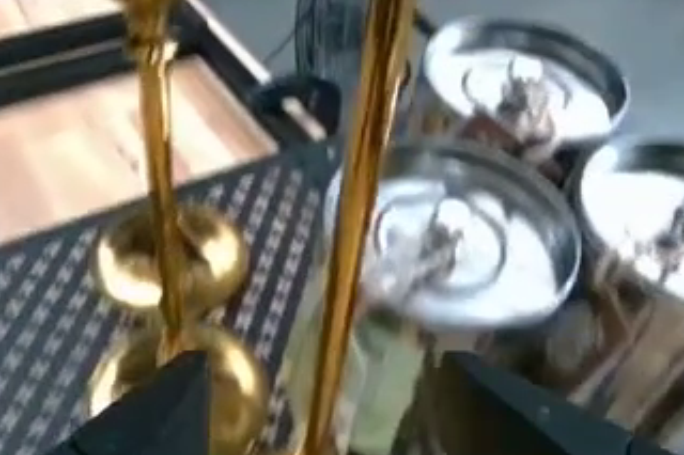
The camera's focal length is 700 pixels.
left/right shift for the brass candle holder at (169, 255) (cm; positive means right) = -3.9
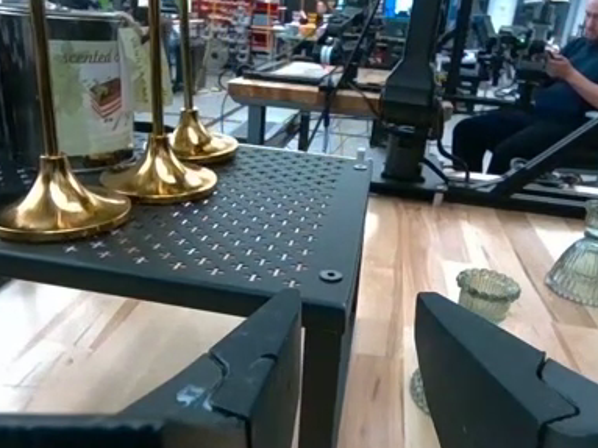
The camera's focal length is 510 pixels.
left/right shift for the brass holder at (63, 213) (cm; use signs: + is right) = -13.5
